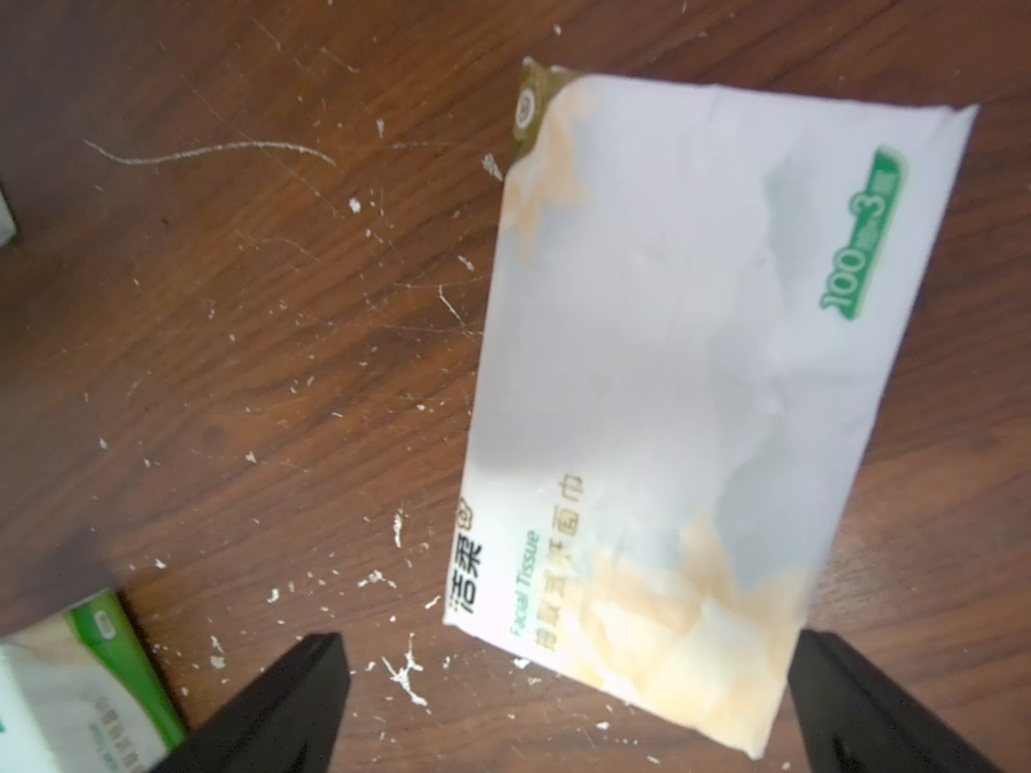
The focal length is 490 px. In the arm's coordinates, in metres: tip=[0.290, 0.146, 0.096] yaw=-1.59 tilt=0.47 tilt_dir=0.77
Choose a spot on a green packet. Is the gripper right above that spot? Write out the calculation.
Green packet: at (56, 714)
Going straight down, the gripper lands at: (632, 510)
Offset right in the image ≈ -0.277 m
Offset up in the image ≈ -0.123 m
Image right, in the arm's axes = (cos(yaw), sin(yaw)) = (cos(-1.59), sin(-1.59)) = (-0.019, -1.000)
Image up, in the arm's axes = (-sin(yaw), cos(yaw)) = (1.000, -0.019)
Move = offset right × image right + offset up × image up = -0.277 × (-0.019, -1.000) + (-0.123) × (1.000, -0.019) = (-0.118, 0.279) m
Target = tip + move = (0.290, 0.146) + (-0.118, 0.279) = (0.172, 0.425) m
Distance to move = √((-0.118)² + 0.279²) = 0.303 m
Lined up (within 0.02 m)? 0.303 ≥ 0.02, so no
